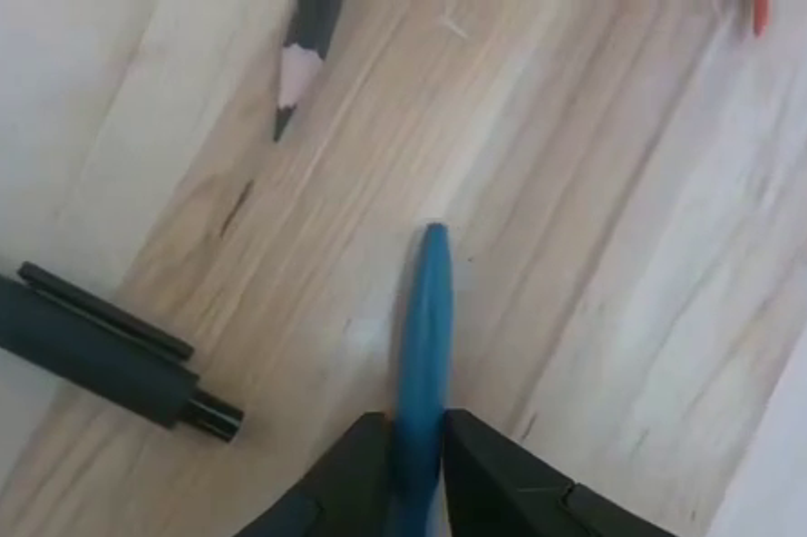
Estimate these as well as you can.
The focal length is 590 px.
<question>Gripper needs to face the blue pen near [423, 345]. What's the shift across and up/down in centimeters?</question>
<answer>0.1 cm to the right, 1.5 cm up</answer>
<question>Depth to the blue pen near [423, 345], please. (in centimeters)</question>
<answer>10.8 cm</answer>
